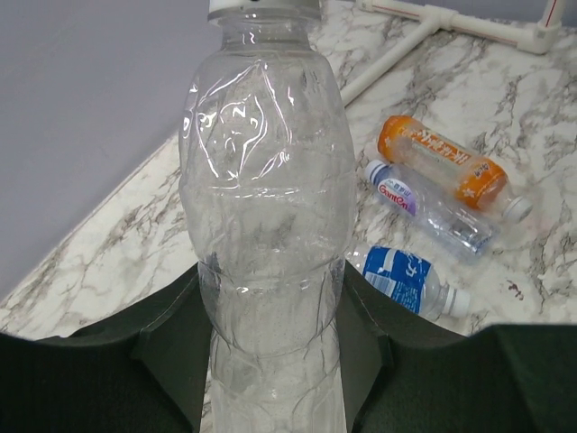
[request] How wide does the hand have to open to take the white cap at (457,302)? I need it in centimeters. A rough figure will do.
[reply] About 2 centimeters
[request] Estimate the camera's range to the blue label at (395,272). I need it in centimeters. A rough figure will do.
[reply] About 38 centimeters
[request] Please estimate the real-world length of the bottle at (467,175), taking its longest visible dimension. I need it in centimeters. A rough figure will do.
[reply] About 21 centimeters
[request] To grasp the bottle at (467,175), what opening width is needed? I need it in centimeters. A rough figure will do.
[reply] About 6 centimeters
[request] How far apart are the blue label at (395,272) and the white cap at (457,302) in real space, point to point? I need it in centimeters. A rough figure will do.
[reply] About 7 centimeters
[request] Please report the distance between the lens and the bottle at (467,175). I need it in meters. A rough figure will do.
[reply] About 0.43 meters
